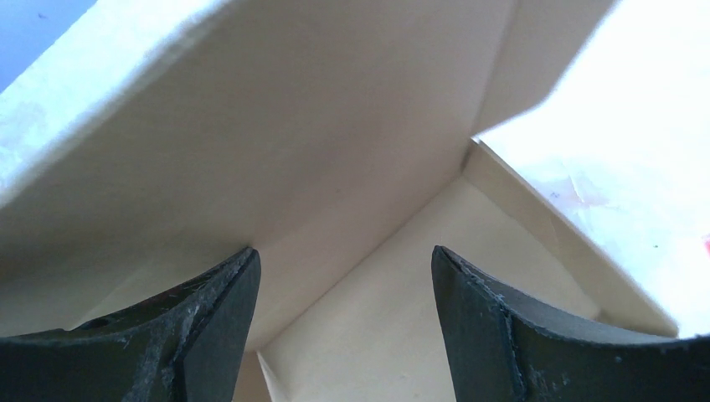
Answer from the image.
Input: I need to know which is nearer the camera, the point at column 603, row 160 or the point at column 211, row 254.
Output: the point at column 211, row 254
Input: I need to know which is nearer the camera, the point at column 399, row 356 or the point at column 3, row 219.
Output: the point at column 3, row 219
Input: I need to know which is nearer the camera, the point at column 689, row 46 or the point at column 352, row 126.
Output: the point at column 352, row 126
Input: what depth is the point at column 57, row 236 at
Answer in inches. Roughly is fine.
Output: 3 inches
